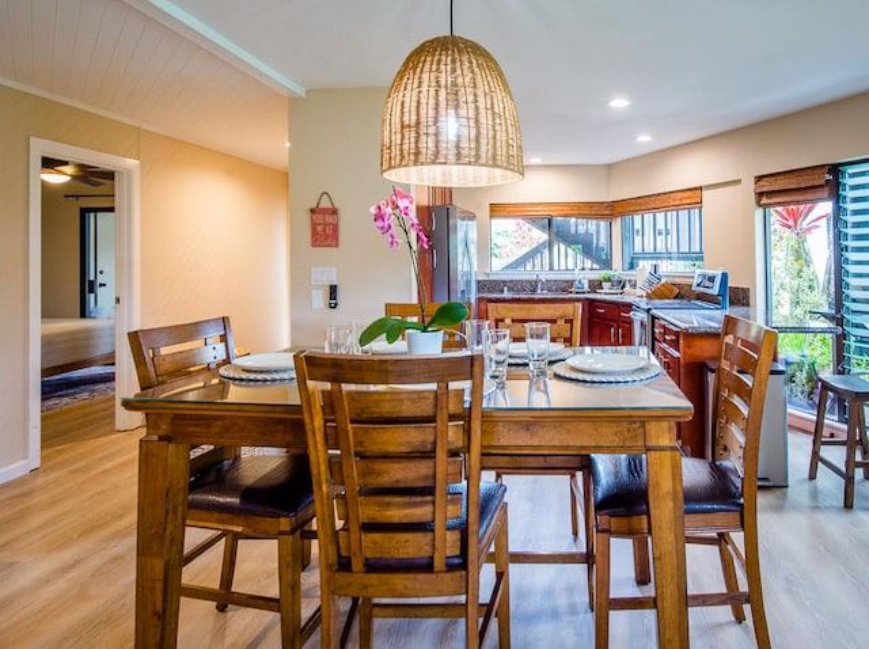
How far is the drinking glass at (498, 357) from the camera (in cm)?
167.2
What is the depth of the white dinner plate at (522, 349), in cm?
216.8
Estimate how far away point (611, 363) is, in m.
1.820
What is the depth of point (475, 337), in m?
1.899
